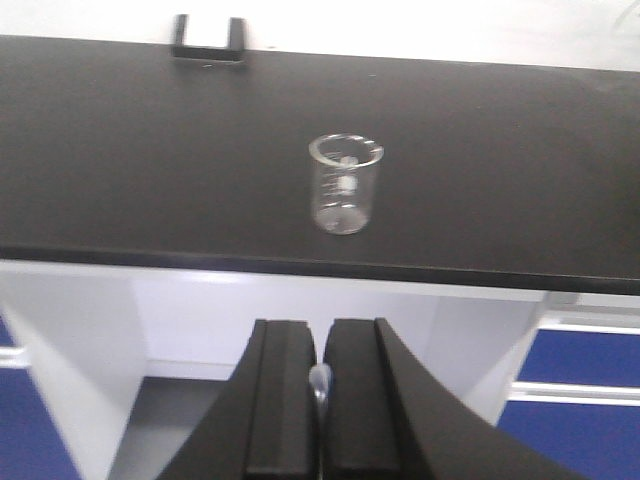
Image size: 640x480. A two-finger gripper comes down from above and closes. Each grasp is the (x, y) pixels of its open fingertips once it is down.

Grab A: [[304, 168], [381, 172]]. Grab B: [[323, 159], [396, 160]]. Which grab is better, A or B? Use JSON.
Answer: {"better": "A", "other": "finger_hits_object"}

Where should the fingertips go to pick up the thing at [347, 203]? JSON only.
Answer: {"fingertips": [[302, 170], [383, 177]]}

